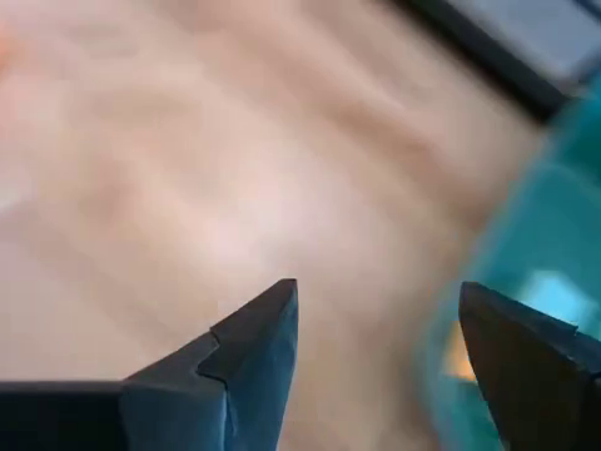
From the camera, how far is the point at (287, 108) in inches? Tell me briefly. The range from the camera to the point at (287, 108) is 9.5 inches.
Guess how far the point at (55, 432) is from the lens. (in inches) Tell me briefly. Looking through the camera, the point at (55, 432) is about 1.5 inches away.
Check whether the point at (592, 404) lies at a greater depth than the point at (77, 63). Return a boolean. False
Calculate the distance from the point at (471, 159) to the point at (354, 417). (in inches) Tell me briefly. A string stretched from the point at (471, 159) to the point at (354, 417) would measure 6.5 inches.
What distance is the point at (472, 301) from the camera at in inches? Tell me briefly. The distance between the lens and the point at (472, 301) is 3.7 inches.
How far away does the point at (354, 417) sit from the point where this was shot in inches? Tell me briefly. The estimated depth of the point at (354, 417) from the camera is 8.0 inches.
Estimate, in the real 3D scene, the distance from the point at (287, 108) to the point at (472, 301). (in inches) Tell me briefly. The point at (287, 108) and the point at (472, 301) sit about 7.0 inches from each other.
